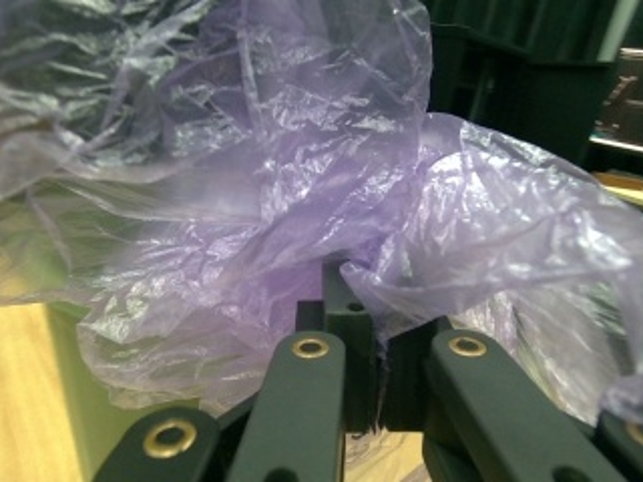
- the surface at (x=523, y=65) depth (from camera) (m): 1.828
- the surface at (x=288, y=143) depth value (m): 0.126
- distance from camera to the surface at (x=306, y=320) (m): 0.087
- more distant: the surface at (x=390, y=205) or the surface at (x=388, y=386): surface at (x=390, y=205)
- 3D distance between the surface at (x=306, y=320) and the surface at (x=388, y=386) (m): 0.020
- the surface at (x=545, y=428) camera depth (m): 0.052
